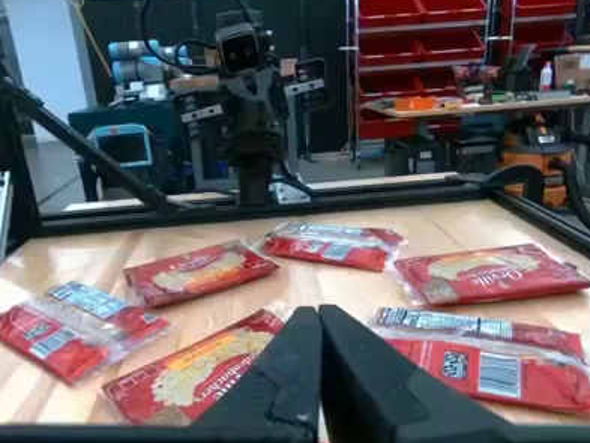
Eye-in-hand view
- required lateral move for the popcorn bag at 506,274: Right.
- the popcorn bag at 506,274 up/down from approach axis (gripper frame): Down by 141 mm.
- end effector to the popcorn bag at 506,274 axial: 341 mm.
